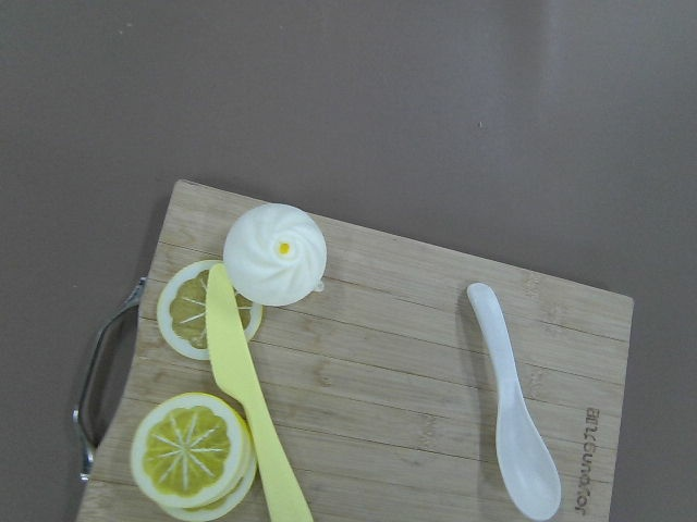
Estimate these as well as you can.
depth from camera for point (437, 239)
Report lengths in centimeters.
I'd say 35.6 cm.
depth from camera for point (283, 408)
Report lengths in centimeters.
I'd say 30.3 cm.
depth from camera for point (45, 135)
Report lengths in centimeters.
I'd say 30.5 cm.
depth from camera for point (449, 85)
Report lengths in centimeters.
I'd say 37.5 cm.
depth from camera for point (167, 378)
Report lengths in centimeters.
I'd say 29.0 cm.
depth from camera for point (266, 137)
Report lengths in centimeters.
I'd say 33.7 cm.
